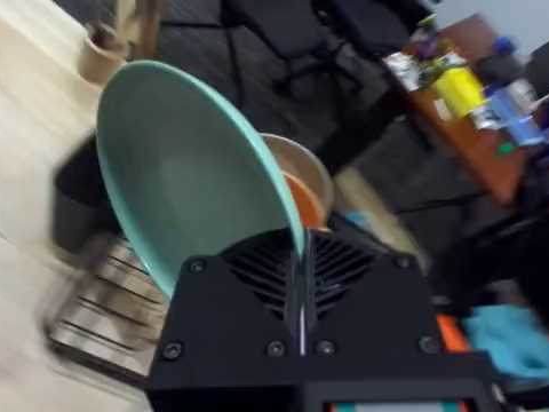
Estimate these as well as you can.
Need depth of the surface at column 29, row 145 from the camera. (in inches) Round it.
20 in
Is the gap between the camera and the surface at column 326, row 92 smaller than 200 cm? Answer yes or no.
no
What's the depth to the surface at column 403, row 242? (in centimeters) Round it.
209 cm
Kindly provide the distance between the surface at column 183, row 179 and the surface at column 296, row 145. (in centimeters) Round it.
28 cm
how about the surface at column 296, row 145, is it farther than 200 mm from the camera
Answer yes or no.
yes
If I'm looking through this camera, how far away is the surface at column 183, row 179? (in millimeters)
229 mm
